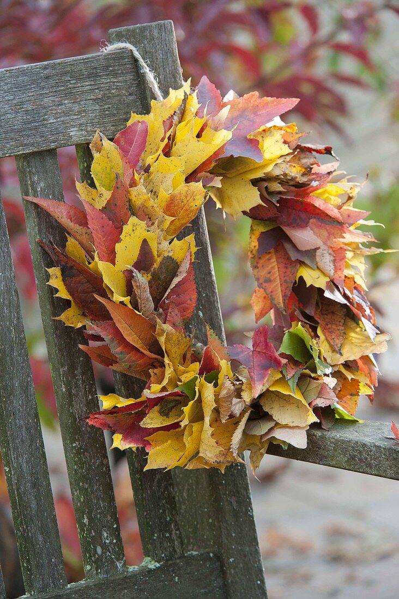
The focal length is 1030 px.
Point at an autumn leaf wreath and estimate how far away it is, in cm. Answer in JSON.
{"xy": [159, 281], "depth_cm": 95.6}
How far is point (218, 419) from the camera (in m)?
0.947
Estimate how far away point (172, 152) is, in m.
0.975
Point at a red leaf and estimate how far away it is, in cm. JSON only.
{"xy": [126, 424], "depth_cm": 95.6}
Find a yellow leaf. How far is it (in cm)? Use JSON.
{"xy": [159, 118], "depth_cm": 98.4}
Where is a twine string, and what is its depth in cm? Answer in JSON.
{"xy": [141, 65], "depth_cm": 103.6}
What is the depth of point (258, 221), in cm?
104.4
